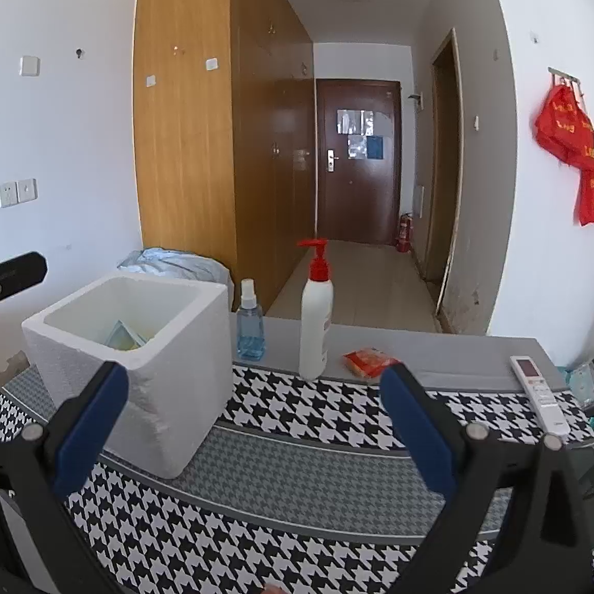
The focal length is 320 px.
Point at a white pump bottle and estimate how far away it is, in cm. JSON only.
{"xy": [316, 321], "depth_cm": 40.2}
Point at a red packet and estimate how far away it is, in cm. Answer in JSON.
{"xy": [369, 363], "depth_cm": 42.8}
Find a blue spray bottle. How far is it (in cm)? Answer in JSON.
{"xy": [250, 324], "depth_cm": 47.5}
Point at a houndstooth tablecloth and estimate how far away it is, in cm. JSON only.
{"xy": [304, 517], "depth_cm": 23.3}
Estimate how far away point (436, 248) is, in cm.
246.8
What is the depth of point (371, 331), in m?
0.547
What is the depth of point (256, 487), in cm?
27.2
